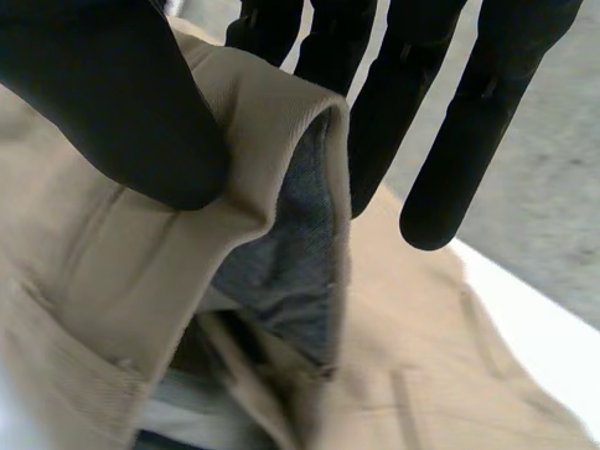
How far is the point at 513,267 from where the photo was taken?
0.69m

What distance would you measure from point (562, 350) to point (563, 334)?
0.07 meters

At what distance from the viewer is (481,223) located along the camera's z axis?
0.70 metres

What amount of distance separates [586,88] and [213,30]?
23.80 inches

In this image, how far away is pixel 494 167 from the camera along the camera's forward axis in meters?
0.69

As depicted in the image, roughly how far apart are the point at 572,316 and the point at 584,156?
0.681 feet

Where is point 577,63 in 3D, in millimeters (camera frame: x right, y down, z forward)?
(349, -203, 632)

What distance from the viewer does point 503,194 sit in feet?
2.25

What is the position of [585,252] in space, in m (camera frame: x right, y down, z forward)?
(0.371, 0.036, 0.647)

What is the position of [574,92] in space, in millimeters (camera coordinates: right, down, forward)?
(349, -169, 636)

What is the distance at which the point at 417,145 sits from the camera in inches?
28.91

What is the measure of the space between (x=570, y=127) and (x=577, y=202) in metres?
0.10

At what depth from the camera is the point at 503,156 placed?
2.238 ft

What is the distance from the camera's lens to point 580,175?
0.64 metres

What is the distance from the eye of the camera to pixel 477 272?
60.6 cm

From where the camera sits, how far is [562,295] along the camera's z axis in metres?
0.67

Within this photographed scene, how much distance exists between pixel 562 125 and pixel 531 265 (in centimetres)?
18.9
